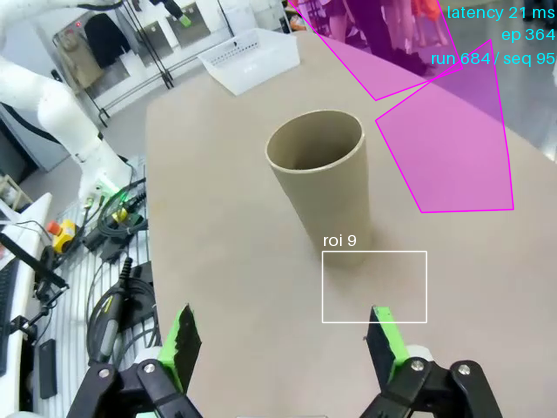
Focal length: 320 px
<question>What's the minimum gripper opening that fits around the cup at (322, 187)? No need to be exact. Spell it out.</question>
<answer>seventy-two millimetres</answer>
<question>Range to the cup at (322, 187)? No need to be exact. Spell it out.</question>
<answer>two hundred forty-five millimetres</answer>
